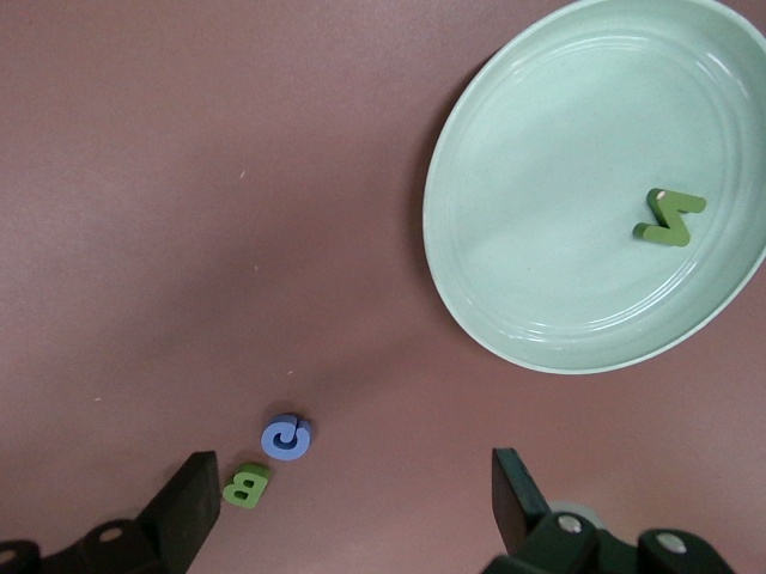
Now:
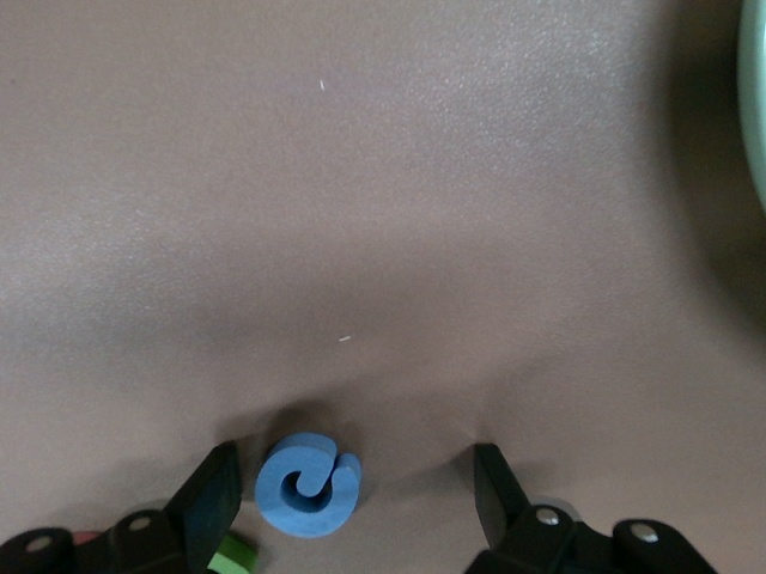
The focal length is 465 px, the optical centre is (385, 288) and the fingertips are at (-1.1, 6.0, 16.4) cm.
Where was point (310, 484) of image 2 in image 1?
[286, 437]
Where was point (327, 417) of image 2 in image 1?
[289, 406]
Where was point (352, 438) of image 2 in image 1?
[303, 413]
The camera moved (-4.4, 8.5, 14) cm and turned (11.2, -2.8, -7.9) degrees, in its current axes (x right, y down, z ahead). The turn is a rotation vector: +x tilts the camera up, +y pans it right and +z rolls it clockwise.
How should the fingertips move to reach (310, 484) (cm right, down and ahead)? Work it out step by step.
Match in image 1: (286, 437)
Lens distortion: small
With the camera's turn undone = (286, 437) rotated by (-11.2, 2.8, 7.9) degrees = (275, 528)
Shift in y = 528 - 484 = 44 px
Pixels from centre = 528 - 288 = 240 px
Depth = (focal length · move down - pixels from centre · move ahead) / shift = (465 · 8.5 - 240 · 14) / 44 = (3952.5 - 3360) / 44 = 592.5 / 44 = 13.5 cm
Right of the camera = (x - centre x) · depth / focal length = (310 - 385) · 13.5 / 465 = -2.2 cm
Down from the camera = (y - centre y) · depth / focal length = (484 - 288) · 13.5 / 465 = 5.7 cm
From the fingertips = (right, down, depth) - fingertips = (-2.2, 5.7, 13.5) - (-1.1, 6.0, 16.4) = (-1.1, -0.3, -2.9) cm
Between the fingers? maybe
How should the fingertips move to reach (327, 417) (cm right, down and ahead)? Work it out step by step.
Match in image 1: (289, 406)
Lens distortion: small
With the camera's turn undone = (289, 406) rotated by (-11.2, 2.8, 7.9) degrees = (284, 493)
Shift in y = 493 - 417 = 76 px
Pixels from centre = 493 - 288 = 205 px
Depth = (focal length · move down - pixels from centre · move ahead) / shift = (465 · 8.5 - 205 · 14) / 76 = (3952.5 - 2870) / 76 = 1082.5 / 76 = 14.2 cm
Right of the camera = (x - centre x) · depth / focal length = (327 - 385) · 14.2 / 465 = -1.8 cm
Down from the camera = (y - centre y) · depth / focal length = (417 - 288) · 14.2 / 465 = 3.9 cm
From the fingertips = (right, down, depth) - fingertips = (-1.8, 3.9, 14.2) - (-1.1, 6.0, 16.4) = (-0.7, -2.1, -2.2) cm
Between the fingers? no
